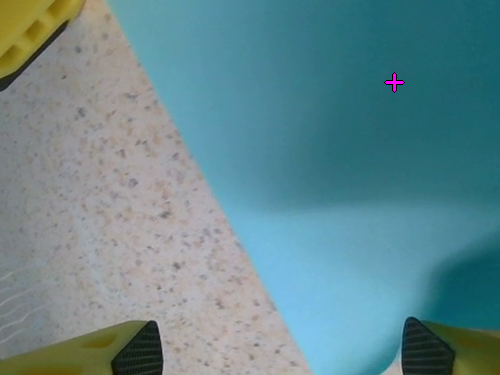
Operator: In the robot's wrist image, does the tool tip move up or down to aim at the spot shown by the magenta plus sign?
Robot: up
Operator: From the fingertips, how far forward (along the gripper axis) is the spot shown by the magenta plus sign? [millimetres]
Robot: 18
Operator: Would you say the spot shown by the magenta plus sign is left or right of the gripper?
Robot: right
